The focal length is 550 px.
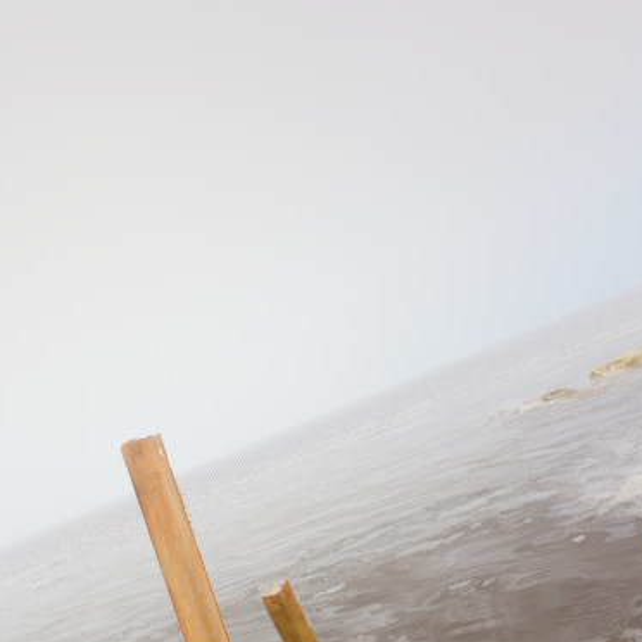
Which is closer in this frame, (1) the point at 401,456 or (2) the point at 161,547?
(2) the point at 161,547

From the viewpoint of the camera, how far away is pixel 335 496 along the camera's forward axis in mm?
36391

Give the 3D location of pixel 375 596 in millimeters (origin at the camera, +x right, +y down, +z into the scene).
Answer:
(1595, 8203, 15478)

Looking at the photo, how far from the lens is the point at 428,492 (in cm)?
2686

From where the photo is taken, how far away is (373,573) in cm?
1756

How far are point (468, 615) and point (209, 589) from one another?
983 centimetres

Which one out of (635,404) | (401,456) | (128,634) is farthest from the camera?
(401,456)

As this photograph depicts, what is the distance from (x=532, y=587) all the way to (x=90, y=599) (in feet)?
98.6

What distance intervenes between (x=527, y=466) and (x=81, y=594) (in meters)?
30.9

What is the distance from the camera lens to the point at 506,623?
11.4 metres

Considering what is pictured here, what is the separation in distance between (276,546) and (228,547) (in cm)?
619

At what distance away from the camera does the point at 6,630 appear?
3202 cm

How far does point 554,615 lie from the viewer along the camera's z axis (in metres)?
11.1

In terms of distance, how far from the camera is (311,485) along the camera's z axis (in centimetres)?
4688

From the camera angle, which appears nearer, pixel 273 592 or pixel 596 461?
pixel 273 592

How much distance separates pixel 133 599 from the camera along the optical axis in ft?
88.8

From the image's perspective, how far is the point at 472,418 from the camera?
167 feet

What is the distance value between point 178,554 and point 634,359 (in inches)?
1485

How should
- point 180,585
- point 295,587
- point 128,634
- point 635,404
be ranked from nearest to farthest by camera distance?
point 180,585, point 295,587, point 128,634, point 635,404

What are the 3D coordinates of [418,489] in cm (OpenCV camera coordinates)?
(497, 902, 2859)

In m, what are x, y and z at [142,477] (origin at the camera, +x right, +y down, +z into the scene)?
(-1.64, 1.45, 4.71)

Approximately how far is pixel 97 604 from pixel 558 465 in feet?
85.6

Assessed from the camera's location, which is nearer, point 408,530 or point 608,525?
point 608,525
